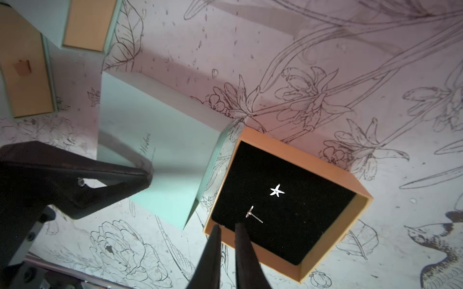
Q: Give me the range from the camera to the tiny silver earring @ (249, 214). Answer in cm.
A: 13.8cm.
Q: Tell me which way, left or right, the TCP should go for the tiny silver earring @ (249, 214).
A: Right.
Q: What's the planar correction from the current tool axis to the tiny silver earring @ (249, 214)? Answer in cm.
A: Right 1.8cm / down 2.5cm.
